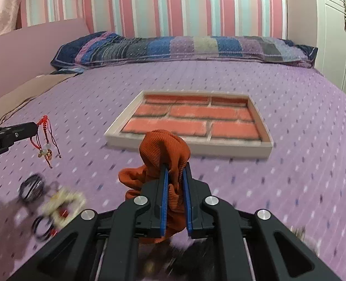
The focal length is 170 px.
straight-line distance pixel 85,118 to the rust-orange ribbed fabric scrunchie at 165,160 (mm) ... 465
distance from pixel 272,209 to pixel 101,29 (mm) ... 2191
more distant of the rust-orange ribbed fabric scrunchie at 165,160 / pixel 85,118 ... pixel 85,118
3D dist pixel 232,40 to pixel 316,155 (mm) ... 1039
